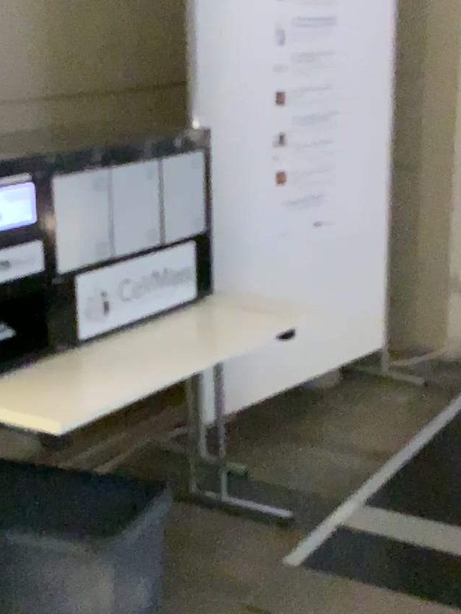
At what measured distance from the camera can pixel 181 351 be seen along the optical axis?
9.80 ft

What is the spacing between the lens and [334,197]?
4.45 m

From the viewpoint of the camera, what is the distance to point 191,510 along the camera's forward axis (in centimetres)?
367

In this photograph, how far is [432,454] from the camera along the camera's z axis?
3913 mm

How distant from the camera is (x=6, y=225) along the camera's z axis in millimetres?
2699

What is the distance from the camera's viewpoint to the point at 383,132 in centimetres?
473

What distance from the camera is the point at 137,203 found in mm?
3151

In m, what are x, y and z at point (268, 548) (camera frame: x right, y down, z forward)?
(0.11, 0.72, 3.40)

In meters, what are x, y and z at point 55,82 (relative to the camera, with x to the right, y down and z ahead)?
(-0.63, -0.80, 4.08)

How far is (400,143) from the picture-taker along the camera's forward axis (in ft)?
16.0

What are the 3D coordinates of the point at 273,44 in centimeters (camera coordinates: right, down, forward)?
(15, -93, 408)

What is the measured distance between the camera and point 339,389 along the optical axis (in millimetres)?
4765
